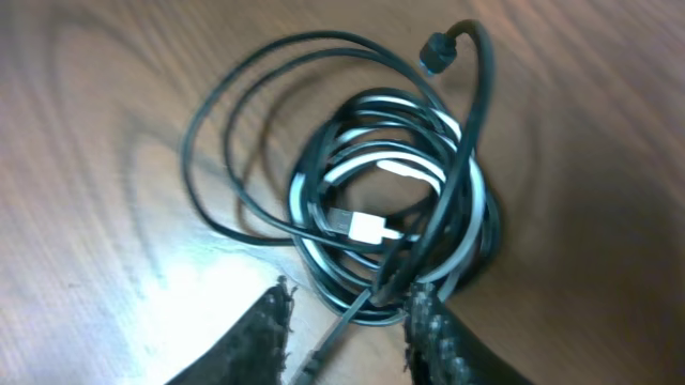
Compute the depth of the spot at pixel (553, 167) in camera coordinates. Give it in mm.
~198 mm

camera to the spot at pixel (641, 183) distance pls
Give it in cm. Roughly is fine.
~19 cm

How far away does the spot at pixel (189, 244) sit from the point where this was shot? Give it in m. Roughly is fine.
~0.21 m

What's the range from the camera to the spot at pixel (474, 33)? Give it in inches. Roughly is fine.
~8 in

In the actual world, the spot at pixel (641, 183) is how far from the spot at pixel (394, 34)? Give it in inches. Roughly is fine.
~7 in

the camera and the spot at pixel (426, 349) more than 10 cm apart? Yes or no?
No

